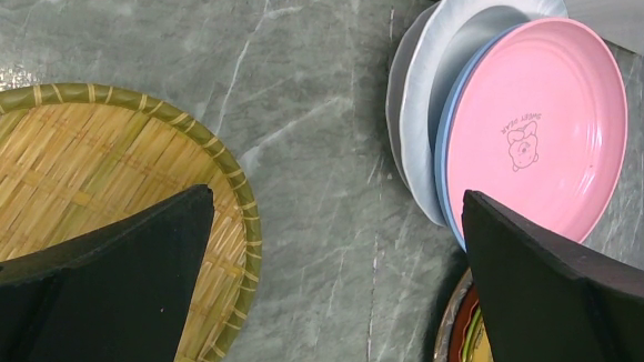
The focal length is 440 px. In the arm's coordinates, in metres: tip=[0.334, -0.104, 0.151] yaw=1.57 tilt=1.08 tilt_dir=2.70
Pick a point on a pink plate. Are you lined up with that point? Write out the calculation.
Pink plate: pixel (544, 132)
Going straight down, the gripper lands at: (199, 181)
Offset right in the picture ≈ 0.260 m
Offset up in the picture ≈ 0.038 m
Picture right, in the arm's axes = (cos(yaw), sin(yaw)) = (cos(1.57), sin(1.57)) = (0.001, 1.000)
Picture up, in the arm's axes = (-sin(yaw), cos(yaw)) = (-1.000, 0.001)
Move = offset right * picture right + offset up * picture up = 0.260 * (0.001, 1.000) + 0.038 * (-1.000, 0.001) = (-0.038, 0.260) m
Target = tip + move = (0.334, -0.104) + (-0.038, 0.260) = (0.296, 0.156) m
Length of the move = sqrt((-0.038)^2 + 0.260^2) = 0.263 m
Lined up (within 0.02 m)? 0.263 >= 0.02, so no
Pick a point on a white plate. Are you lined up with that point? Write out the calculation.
White plate: pixel (478, 10)
Going straight down, the gripper lands at: (199, 181)
Offset right in the picture ≈ 0.161 m
Offset up in the picture ≈ 0.117 m
Picture right, in the arm's axes = (cos(yaw), sin(yaw)) = (cos(1.57), sin(1.57)) = (0.001, 1.000)
Picture up, in the arm's axes = (-sin(yaw), cos(yaw)) = (-1.000, 0.001)
Move = offset right * picture right + offset up * picture up = 0.161 * (0.001, 1.000) + 0.117 * (-1.000, 0.001) = (-0.117, 0.161) m
Target = tip + move = (0.334, -0.104) + (-0.117, 0.161) = (0.217, 0.057) m
Length of the move = sqrt((-0.117)^2 + 0.161^2) = 0.199 m
Lined up (within 0.02 m)? 0.199 >= 0.02, so no
